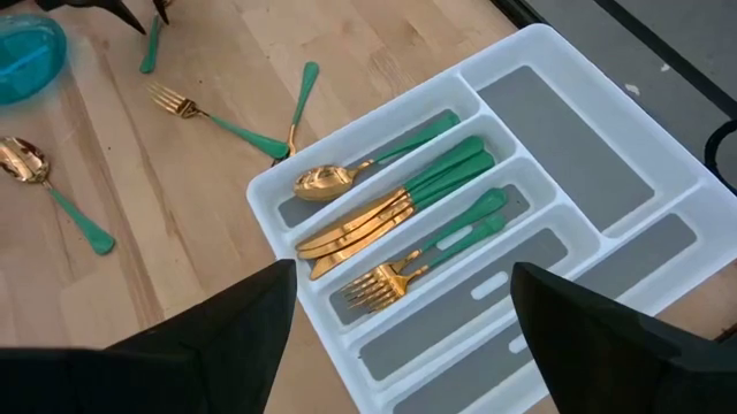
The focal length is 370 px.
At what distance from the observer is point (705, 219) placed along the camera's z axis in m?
0.361

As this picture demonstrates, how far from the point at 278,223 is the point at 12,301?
0.967 feet

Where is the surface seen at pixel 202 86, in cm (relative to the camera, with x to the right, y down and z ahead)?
(-21.7, -15.8, 48.1)

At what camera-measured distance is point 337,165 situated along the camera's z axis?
41.7 centimetres

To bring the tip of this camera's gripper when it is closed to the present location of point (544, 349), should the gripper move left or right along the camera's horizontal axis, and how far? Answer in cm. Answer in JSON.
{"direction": "right", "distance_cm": 3.2}

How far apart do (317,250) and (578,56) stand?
35.0 cm

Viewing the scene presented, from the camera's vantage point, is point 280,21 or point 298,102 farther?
point 280,21

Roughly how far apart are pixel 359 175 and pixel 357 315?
151 millimetres

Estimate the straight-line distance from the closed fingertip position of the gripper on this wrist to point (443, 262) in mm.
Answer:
281

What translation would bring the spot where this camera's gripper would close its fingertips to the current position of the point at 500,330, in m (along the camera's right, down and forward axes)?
(0.110, 0.094, 0.233)

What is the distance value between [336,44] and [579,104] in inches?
12.14

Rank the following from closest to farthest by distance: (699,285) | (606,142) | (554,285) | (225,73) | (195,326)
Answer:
(195,326)
(554,285)
(699,285)
(606,142)
(225,73)

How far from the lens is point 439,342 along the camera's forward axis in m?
0.353

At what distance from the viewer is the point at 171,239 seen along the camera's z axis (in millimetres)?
408

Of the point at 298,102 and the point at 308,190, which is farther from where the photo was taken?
the point at 298,102

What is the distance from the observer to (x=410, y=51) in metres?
0.481

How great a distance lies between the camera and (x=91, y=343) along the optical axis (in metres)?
0.374

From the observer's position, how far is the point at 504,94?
444 millimetres

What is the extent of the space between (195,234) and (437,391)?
11.71 inches

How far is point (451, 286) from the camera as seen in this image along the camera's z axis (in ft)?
1.213

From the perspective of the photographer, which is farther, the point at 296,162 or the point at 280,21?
the point at 280,21

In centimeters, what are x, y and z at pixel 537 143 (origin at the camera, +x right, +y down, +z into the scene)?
(18.9, -7.4, 42.0)

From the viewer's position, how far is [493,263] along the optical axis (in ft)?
1.232

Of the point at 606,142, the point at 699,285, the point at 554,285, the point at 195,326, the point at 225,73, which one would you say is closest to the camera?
the point at 195,326

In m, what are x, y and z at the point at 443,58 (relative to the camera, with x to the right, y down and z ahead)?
(0.095, -0.192, 0.473)

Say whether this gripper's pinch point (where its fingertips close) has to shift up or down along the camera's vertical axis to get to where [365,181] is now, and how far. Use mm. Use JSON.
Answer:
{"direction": "up", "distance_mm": 47}

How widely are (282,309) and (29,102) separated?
0.605 m
